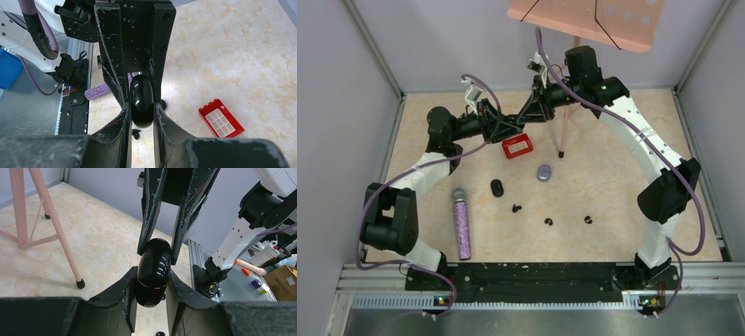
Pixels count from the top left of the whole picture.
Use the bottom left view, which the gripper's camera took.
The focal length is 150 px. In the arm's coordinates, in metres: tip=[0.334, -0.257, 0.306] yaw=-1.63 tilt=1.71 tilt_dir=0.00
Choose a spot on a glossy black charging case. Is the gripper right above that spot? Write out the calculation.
Glossy black charging case: pixel (153, 267)
Spot straight below the gripper: (150, 271)
Offset right in the image ≈ -0.011 m
Offset up in the image ≈ -0.027 m, after correcting for the viewing angle (in raw pixels, the point is above the landing spot)
Image right, in the arm's axes = (cos(yaw), sin(yaw)) = (cos(-1.63), sin(-1.63)) = (-0.059, -0.998)
Image up, in the arm's axes = (-sin(yaw), cos(yaw)) = (0.998, -0.059)
Move = offset right × image right + offset up × image up = -0.011 × (-0.059, -0.998) + (-0.027) × (0.998, -0.059) = (-0.026, 0.013) m
New position = tip + move = (0.334, -0.257) + (-0.026, 0.013) = (0.308, -0.244) m
Distance to move = √((-0.026)² + 0.013²) = 0.029 m
Lined up (within 0.02 m)? 0.029 ≥ 0.02, so no
